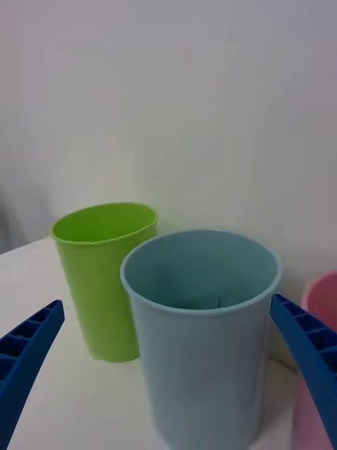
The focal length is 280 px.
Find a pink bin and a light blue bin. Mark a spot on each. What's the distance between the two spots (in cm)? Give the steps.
Pink bin: pixel (309, 416), depth ≈ 21.1 cm
Light blue bin: pixel (200, 330), depth ≈ 22.9 cm
Difference across the image ≈ 10.2 cm
Depth difference = 22.9 - 21.1 = 1.8 cm
Distance = √(difference across the image² + depth difference²) = √(10.2² + 1.8²) = 10.4 cm
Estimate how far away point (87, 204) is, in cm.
71.8
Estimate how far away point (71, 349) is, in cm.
48.2
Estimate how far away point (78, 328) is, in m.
0.53
